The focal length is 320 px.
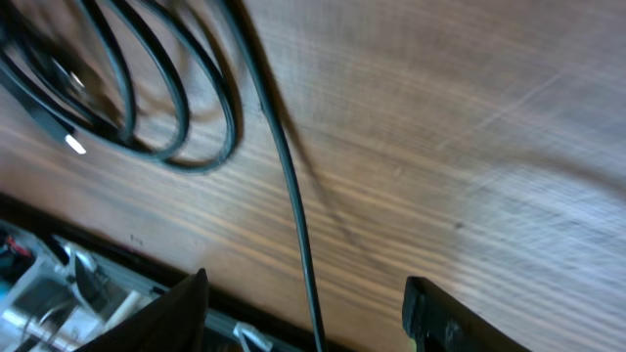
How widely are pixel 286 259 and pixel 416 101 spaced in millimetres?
150

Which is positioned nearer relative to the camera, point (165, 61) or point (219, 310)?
point (165, 61)

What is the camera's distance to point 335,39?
0.112 meters

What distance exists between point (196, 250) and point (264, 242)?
83 millimetres

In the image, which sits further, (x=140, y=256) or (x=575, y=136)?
(x=140, y=256)

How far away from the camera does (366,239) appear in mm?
178

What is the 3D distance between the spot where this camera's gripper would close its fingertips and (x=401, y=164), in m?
0.070

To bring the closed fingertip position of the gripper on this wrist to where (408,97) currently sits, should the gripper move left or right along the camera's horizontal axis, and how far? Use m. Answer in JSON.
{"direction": "right", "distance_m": 0.036}

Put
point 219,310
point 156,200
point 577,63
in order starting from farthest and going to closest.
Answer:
1. point 219,310
2. point 156,200
3. point 577,63

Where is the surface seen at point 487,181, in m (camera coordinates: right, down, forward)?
(0.071, 0.003, 0.126)

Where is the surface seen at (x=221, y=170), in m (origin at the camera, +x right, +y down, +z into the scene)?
(-0.051, -0.003, 0.185)

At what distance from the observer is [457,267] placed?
166mm

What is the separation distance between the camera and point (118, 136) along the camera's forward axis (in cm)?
19.8

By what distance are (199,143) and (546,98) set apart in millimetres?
156

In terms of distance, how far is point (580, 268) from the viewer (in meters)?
0.138

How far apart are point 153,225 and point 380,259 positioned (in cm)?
19.2

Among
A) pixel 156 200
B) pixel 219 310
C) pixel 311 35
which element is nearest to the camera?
pixel 311 35

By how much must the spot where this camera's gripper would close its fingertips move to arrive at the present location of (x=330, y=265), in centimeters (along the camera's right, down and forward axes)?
(1.4, 2.5, 11.4)

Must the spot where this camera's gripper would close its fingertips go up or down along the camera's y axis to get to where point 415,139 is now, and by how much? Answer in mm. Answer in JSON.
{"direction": "up", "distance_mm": 49}

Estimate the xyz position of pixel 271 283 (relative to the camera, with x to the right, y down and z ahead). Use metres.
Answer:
(-0.031, 0.088, 0.257)

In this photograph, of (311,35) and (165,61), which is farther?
(165,61)

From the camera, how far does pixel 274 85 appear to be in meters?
0.134

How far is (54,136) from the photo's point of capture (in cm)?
22.4

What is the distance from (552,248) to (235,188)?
0.161 metres

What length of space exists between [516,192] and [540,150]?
21 millimetres

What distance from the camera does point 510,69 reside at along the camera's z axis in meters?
0.098

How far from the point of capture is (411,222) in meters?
0.157
